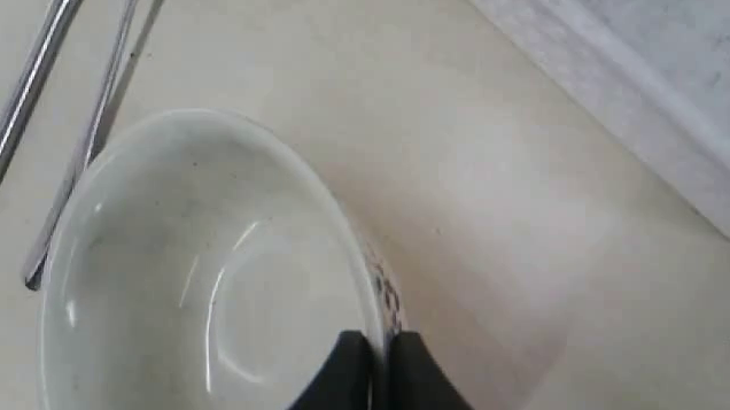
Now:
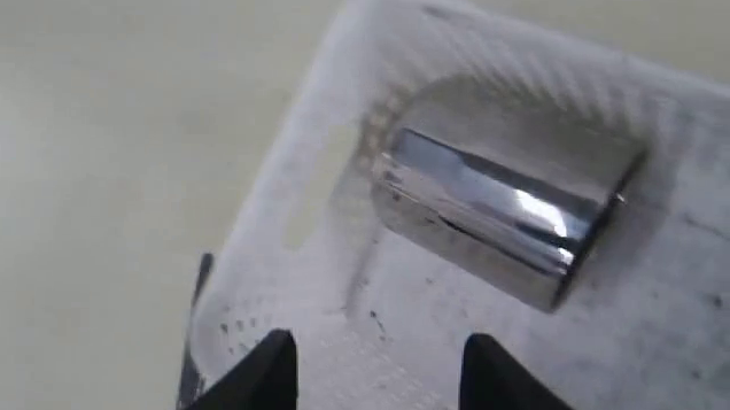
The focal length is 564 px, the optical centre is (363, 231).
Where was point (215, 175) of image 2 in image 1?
out of view
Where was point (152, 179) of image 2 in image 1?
out of view
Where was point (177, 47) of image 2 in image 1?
out of view
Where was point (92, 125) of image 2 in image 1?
out of view
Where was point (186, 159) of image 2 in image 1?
out of view
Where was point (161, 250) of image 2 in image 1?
out of view
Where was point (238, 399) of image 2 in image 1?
on the gripper
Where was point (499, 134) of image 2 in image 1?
out of view
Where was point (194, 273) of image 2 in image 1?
out of view
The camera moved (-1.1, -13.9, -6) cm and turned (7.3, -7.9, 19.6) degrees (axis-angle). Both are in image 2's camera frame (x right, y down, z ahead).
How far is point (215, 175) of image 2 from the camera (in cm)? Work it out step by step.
Same point in image 1: out of view, so can't triangulate
Depth by eye ~ 32.0 cm
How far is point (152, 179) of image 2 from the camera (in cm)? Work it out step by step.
Same point in image 1: out of view, so can't triangulate
Depth by eye ~ 34.3 cm
